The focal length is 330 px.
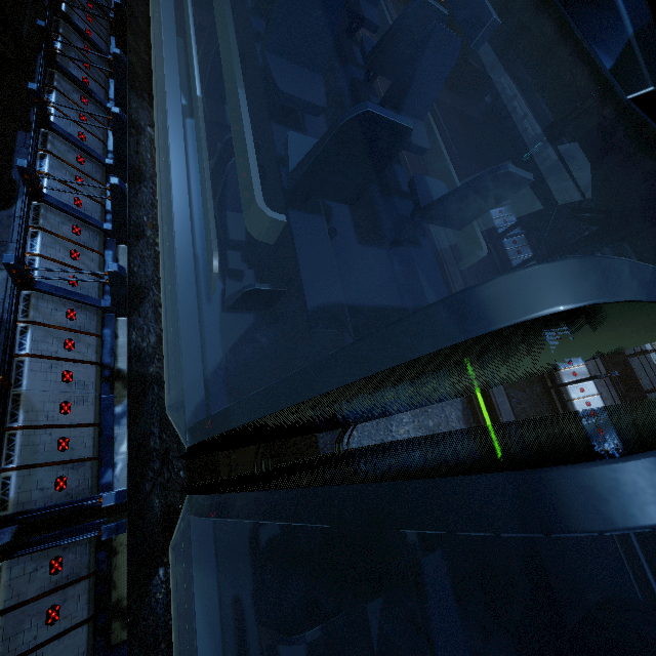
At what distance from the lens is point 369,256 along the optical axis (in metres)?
2.93

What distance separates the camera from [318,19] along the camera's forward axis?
247 centimetres

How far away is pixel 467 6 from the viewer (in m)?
3.16

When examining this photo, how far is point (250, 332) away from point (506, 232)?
9.47 m

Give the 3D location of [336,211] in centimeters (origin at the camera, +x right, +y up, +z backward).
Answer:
(8, 105, -295)

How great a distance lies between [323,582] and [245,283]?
10.6 feet

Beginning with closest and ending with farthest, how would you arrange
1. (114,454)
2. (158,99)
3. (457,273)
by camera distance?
(114,454)
(158,99)
(457,273)

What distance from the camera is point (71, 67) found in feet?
16.5

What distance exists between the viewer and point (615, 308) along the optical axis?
34.0 inches

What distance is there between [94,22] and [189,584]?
8.66m

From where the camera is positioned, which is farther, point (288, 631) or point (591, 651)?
point (288, 631)

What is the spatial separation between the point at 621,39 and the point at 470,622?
300 centimetres

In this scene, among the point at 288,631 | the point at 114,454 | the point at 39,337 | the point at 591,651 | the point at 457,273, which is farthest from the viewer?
the point at 457,273

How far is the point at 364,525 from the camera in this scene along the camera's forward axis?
1.06m

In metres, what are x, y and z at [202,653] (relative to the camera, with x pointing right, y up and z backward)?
(-0.81, -2.10, -2.12)

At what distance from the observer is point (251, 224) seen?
2.05 m

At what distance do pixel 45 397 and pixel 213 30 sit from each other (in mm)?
5123

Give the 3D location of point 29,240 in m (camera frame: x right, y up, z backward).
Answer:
(-3.43, 1.01, -3.76)

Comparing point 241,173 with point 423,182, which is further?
point 423,182

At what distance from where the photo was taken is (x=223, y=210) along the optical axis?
4023 millimetres

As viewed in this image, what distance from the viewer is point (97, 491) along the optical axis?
3643mm

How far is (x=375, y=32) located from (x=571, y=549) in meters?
9.09

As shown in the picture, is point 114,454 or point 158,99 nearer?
point 114,454
